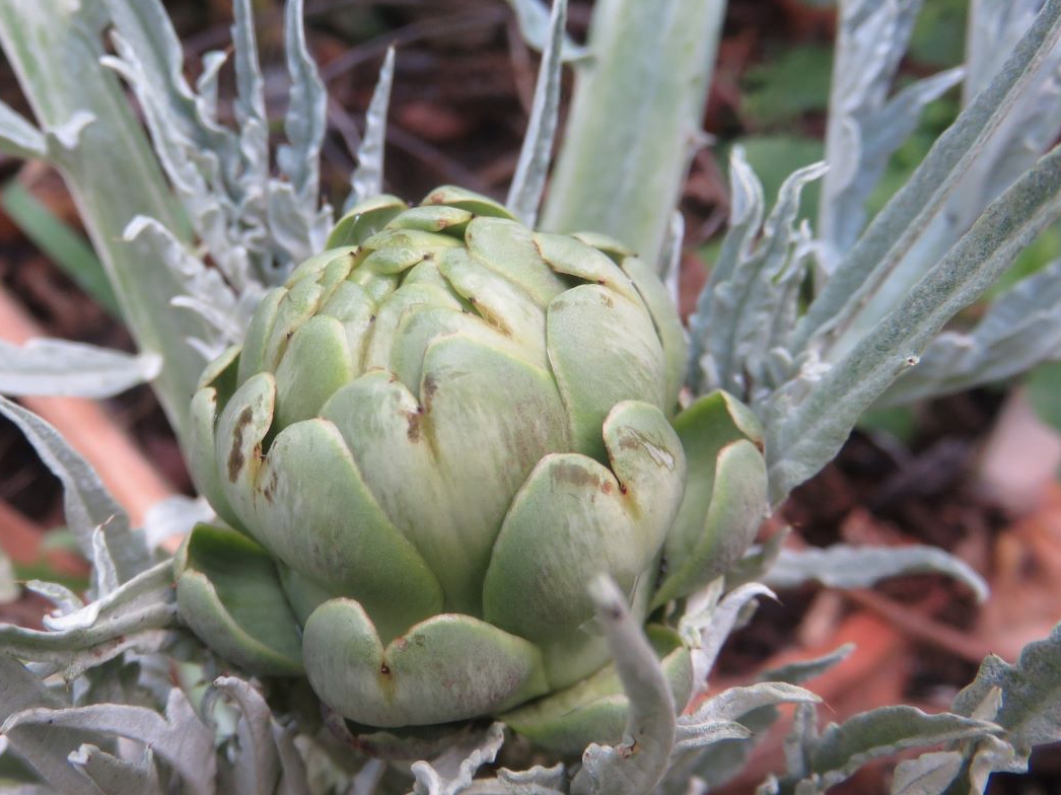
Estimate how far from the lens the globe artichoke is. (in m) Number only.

0.208

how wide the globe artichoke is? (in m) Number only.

0.080

